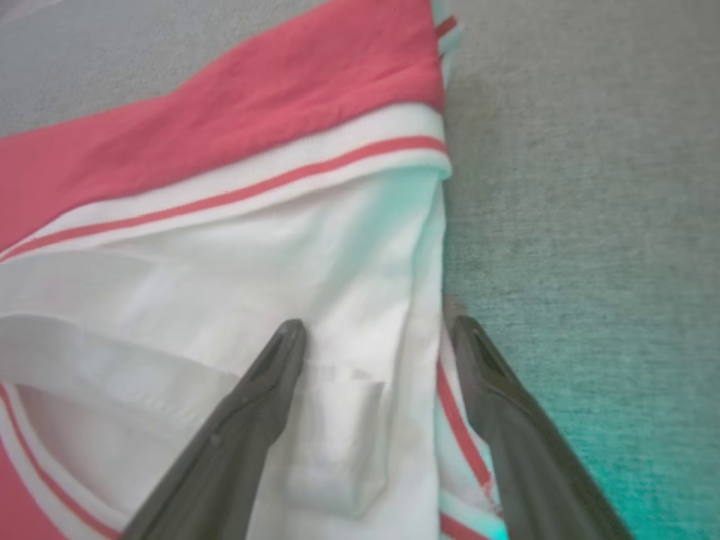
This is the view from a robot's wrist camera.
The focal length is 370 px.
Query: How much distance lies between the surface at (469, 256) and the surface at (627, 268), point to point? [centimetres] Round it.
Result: 4 cm
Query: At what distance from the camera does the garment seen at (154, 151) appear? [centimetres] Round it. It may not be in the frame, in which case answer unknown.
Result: 13 cm
